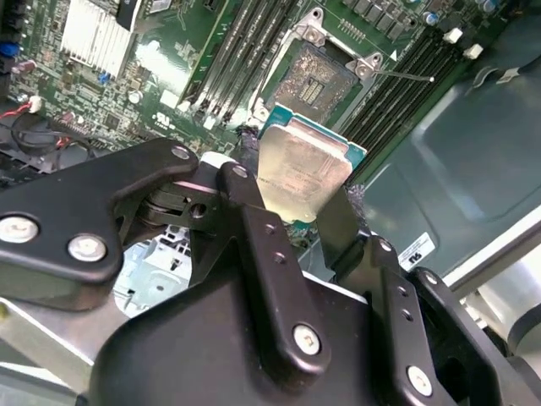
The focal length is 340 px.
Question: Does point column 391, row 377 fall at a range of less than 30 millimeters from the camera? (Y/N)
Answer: N

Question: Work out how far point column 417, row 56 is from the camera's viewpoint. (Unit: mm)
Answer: Approx. 249 millimeters

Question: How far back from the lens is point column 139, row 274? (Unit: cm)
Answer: Approx. 28 centimeters

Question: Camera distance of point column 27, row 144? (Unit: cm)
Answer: Approx. 29 centimeters

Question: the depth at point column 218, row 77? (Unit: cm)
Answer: Approx. 26 centimeters

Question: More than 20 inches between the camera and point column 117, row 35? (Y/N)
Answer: N

